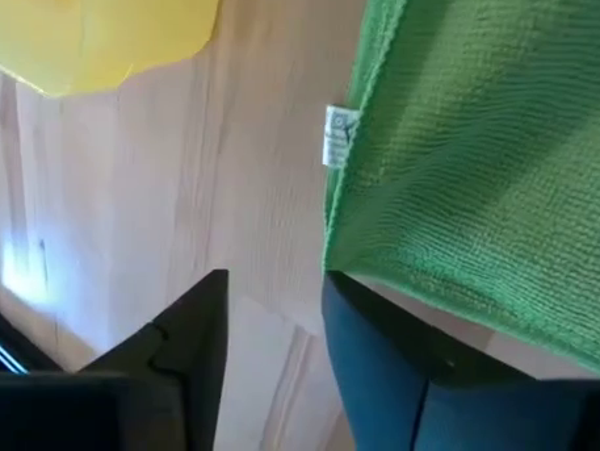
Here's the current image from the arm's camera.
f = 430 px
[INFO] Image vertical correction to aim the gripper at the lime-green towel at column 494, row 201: Up.
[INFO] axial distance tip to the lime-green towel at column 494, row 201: 2.3cm.
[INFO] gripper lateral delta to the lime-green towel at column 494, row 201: 6.3cm right.
